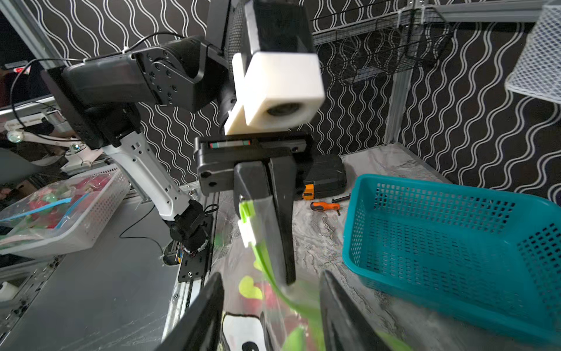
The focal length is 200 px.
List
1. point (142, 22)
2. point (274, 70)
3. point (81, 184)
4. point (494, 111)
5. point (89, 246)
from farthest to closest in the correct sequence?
point (81, 184) > point (89, 246) > point (142, 22) > point (494, 111) > point (274, 70)

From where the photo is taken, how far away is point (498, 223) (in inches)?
16.89

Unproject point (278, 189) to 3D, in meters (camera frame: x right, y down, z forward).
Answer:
(0.004, 0.011, 0.140)

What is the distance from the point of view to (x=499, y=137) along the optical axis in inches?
18.49

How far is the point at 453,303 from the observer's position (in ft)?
0.993

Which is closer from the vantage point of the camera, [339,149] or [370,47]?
[370,47]

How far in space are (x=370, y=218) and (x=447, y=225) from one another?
17.0 cm

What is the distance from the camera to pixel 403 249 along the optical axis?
1.534 feet

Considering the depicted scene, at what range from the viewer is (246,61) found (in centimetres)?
9.1

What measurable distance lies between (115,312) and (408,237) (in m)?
0.733

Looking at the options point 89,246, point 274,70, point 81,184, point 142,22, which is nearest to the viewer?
point 274,70

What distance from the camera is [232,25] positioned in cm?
16.9

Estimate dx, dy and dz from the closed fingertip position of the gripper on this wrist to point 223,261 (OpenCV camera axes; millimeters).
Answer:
(-132, 169, 425)

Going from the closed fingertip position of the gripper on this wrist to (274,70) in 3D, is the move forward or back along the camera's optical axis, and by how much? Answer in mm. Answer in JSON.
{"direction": "back", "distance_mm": 18}

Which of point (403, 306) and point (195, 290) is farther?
point (195, 290)

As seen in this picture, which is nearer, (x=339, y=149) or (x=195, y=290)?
(x=195, y=290)

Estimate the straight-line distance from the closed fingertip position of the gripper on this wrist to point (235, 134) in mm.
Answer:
104

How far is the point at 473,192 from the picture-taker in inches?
16.81

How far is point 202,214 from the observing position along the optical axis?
51.7 centimetres

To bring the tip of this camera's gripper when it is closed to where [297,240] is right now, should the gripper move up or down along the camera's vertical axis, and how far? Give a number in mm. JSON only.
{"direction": "down", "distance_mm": 120}

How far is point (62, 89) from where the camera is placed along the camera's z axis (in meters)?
0.288

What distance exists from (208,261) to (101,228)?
1.450ft

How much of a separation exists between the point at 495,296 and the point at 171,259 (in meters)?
0.723

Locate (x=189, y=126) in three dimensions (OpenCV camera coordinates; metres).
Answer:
(-0.298, -0.154, 0.704)

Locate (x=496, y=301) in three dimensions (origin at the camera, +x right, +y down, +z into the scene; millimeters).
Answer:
(417, 224, 365)

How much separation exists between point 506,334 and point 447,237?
181mm

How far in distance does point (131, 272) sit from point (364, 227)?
25.71 inches
